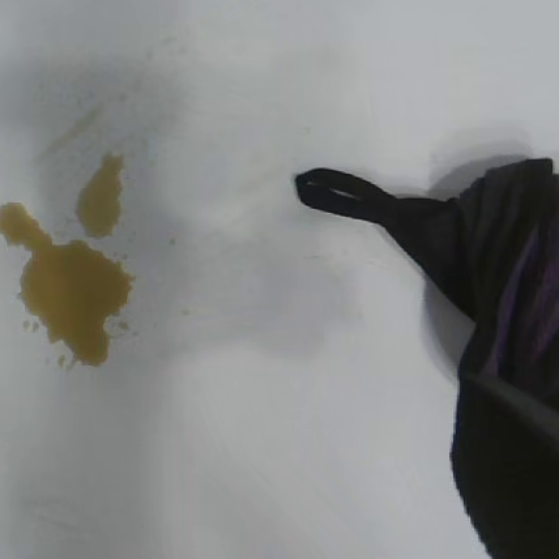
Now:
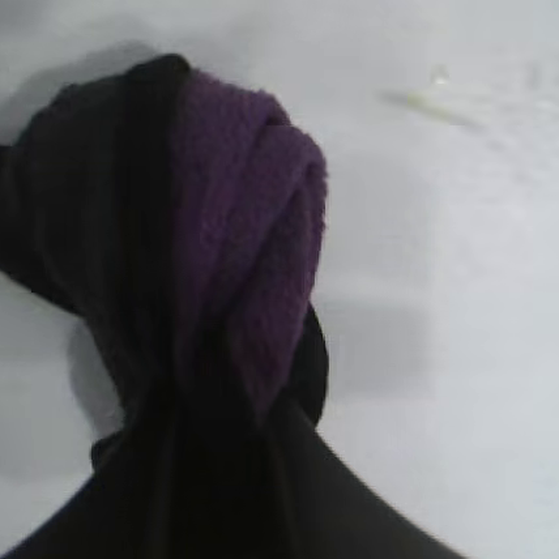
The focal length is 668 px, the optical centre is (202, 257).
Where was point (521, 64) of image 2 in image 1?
out of view
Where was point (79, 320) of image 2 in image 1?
[411, 287]
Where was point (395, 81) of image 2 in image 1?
out of view
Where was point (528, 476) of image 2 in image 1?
out of view
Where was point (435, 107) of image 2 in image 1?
out of view
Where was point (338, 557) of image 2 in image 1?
on the gripper
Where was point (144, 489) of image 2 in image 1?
on the gripper
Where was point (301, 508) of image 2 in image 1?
on the gripper
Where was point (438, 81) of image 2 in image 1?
out of view
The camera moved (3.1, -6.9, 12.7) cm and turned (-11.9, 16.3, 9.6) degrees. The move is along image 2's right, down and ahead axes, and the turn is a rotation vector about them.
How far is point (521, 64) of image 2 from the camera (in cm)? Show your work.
Match in image 1: out of view, so can't triangulate
Depth by eye ≈ 14.4 cm
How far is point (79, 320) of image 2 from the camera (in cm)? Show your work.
Match in image 1: (411, 287)
Lens distortion: small
Without the rotation = (411, 287) rotated by (11.9, -16.3, -9.6) degrees = (207, 130)
Disparity in y = 130 - 320 = -190 px
Pixels from centre = 130 - 257 = -127 px
Depth = (focal length · move down - pixels from centre · move ahead) / disparity = (668 · (-6.9) - (-127) · 12.7) / (-190) = (-4609.2 - (-1612.9)) / (-190) = -2996.3 / (-190) = 15.8 cm
